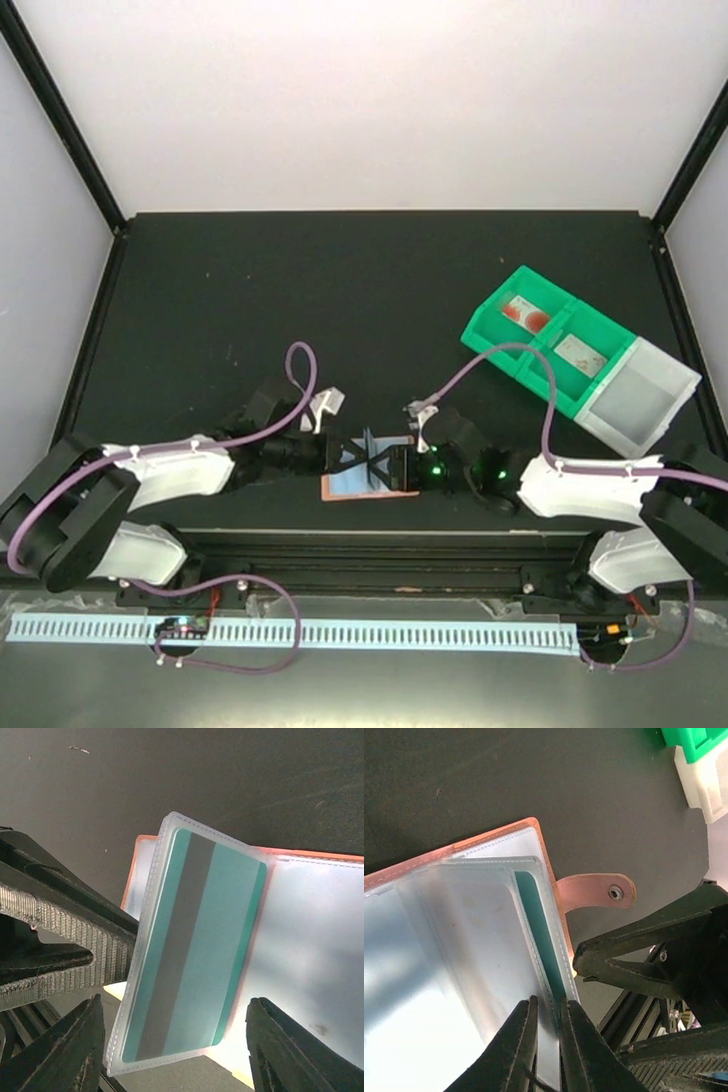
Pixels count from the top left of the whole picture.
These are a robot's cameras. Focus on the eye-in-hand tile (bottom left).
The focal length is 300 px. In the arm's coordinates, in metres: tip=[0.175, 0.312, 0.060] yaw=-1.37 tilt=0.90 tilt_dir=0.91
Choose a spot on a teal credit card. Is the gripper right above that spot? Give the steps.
Teal credit card: pixel (227, 947)
Where the gripper would land: (243, 1000)
Offset right in the picture ≈ 0.001 m
Offset up in the picture ≈ 0.023 m
Picture right, in the arm's axes = (cos(yaw), sin(yaw)) = (cos(-1.37), sin(-1.37)) = (0.199, -0.980)
Picture up, in the arm's axes = (-sin(yaw), cos(yaw)) = (0.980, 0.199)
Move = offset right × picture right + offset up × picture up = 0.001 × (0.199, -0.980) + 0.023 × (0.980, 0.199) = (0.023, 0.004) m
New position = tip + move = (0.175, 0.312) + (0.023, 0.004) = (0.198, 0.316) m
Length of the move = √(0.023² + 0.004²) = 0.023 m
Lined up (within 0.02 m)? 0.023 ≥ 0.02, so no
